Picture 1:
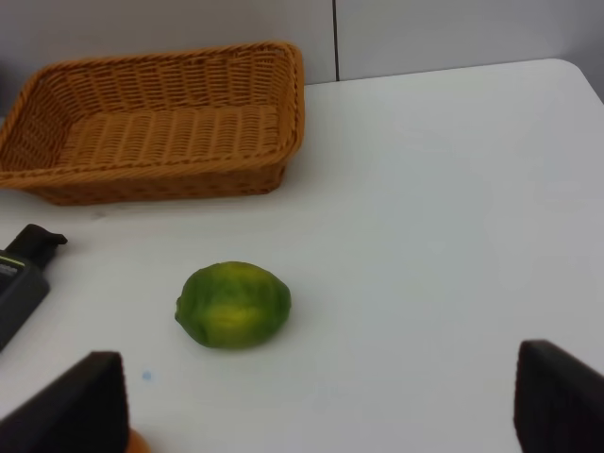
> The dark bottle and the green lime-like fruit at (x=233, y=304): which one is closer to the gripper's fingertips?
the green lime-like fruit
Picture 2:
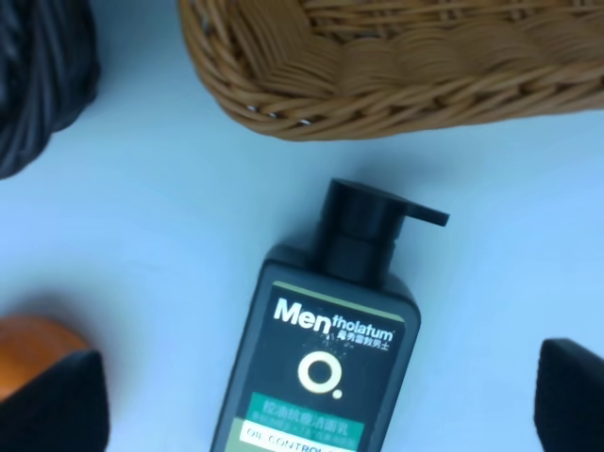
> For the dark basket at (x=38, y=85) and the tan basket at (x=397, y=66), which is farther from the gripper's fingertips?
the tan basket
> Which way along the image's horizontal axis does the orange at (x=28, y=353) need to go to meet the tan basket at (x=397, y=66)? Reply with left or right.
right
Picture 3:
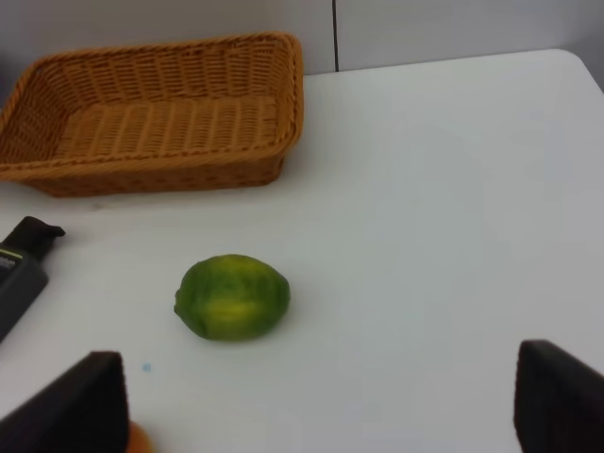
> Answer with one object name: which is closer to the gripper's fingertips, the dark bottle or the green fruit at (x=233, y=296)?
the green fruit
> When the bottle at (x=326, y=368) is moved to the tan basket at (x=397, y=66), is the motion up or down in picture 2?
up
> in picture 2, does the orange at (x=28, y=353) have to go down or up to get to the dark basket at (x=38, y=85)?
up
